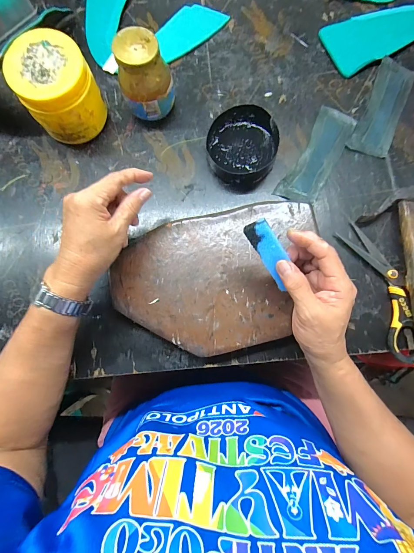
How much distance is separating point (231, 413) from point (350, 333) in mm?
187

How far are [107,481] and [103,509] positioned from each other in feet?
0.079

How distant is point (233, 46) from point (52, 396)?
54.0cm

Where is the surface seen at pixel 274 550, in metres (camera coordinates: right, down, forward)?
(0.042, 0.169, 0.176)

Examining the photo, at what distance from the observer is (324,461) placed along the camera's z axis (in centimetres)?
23.0

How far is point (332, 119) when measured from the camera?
1.343 ft

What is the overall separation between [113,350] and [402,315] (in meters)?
0.363

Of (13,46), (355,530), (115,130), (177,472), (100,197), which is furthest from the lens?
(115,130)

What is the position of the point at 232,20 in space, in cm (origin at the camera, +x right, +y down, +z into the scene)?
(4.0, -39.7, 44.3)

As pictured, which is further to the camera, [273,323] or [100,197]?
[273,323]

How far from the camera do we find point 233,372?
1.623ft

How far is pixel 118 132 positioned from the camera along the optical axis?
16.42 inches

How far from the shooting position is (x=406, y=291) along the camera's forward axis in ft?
1.171

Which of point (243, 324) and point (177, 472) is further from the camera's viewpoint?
point (243, 324)

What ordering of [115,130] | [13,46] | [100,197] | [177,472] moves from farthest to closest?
[115,130], [13,46], [100,197], [177,472]

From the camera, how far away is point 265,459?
0.231 m

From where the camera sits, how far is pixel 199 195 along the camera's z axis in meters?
0.399

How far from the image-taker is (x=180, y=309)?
0.354m

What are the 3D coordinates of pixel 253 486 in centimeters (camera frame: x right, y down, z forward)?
(3.5, 15.7, 21.4)

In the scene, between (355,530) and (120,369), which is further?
(120,369)

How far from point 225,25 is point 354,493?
0.597 m

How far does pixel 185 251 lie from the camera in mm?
366

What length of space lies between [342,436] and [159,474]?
0.213 m
